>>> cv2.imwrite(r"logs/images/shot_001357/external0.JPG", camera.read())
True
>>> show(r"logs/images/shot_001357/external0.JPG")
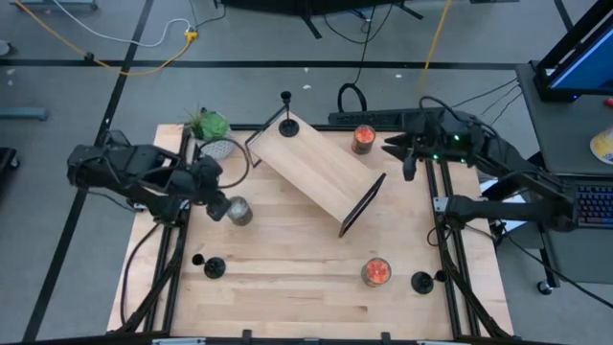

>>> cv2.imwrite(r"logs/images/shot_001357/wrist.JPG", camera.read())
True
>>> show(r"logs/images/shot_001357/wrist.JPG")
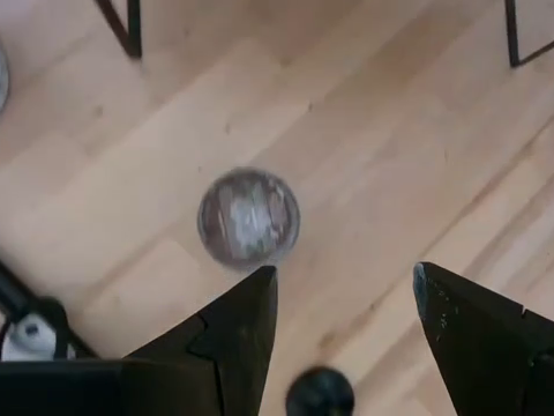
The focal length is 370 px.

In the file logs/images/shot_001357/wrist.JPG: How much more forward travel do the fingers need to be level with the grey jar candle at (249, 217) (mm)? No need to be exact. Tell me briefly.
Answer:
164 millimetres or so.
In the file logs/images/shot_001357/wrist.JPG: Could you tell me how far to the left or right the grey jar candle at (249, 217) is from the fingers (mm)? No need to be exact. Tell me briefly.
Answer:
55 millimetres to the left.
